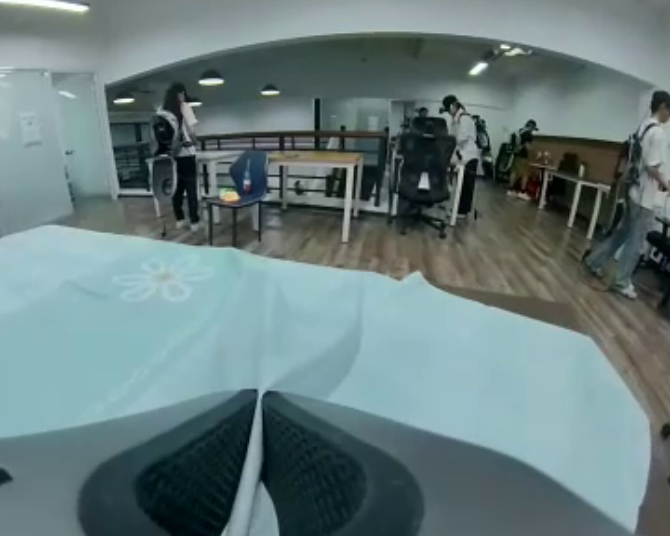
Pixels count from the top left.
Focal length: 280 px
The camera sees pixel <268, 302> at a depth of 33cm.
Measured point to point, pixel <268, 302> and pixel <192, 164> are 261cm apart.
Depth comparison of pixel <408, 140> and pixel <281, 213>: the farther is pixel <281, 213>.
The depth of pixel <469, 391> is 23cm.
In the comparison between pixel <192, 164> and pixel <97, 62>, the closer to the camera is pixel <192, 164>.
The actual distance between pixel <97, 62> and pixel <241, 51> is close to 265cm.
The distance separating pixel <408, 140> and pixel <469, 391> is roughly 277cm.
